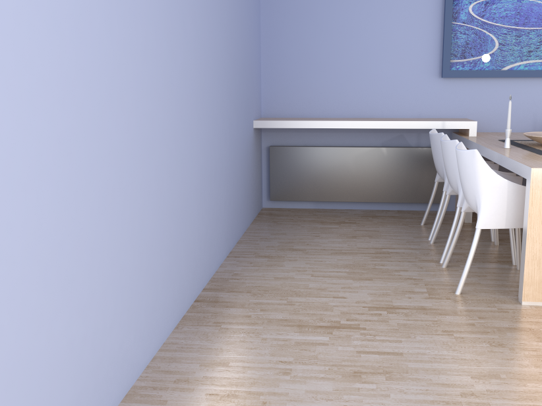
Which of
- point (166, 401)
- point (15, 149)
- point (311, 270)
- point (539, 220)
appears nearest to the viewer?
point (15, 149)

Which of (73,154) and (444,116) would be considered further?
(444,116)

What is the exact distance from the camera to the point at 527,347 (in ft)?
8.23

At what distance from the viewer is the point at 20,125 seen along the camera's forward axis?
1.46 meters

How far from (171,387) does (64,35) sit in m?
1.32

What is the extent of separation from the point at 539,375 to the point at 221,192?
214 centimetres

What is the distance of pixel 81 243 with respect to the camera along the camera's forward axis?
5.91 ft

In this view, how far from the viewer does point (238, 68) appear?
13.8ft

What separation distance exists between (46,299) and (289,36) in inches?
159

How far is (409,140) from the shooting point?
5192 millimetres

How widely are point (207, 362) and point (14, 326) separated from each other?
110 centimetres

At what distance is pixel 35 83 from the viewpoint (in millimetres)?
1524

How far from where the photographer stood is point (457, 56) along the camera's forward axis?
4.93 metres

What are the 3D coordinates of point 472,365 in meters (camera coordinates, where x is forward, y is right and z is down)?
(2.36, 0.82, 0.66)

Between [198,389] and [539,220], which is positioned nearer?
[198,389]

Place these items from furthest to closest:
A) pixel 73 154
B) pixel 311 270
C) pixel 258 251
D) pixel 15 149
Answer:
pixel 258 251
pixel 311 270
pixel 73 154
pixel 15 149

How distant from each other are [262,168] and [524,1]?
8.73 ft

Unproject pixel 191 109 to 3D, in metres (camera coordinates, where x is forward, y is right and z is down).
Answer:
(2.99, -0.40, -0.48)

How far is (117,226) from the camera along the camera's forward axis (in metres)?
2.07

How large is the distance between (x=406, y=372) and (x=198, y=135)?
162 centimetres

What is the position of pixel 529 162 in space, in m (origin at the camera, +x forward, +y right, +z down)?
(3.07, 1.38, -0.22)

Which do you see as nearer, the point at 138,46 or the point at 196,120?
the point at 138,46

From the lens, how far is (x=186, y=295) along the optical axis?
117 inches
